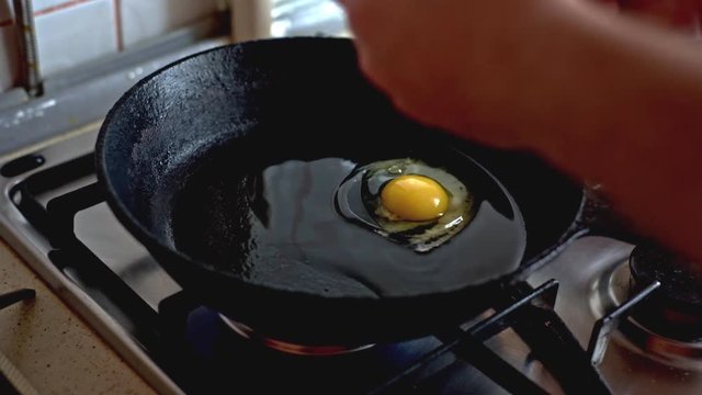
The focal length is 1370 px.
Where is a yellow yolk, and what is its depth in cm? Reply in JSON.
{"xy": [415, 198], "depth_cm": 74.7}
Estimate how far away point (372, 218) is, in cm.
74.5
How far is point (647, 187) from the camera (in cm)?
48.1
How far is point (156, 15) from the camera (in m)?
0.902
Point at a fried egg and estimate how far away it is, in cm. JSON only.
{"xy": [409, 202], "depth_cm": 74.5}
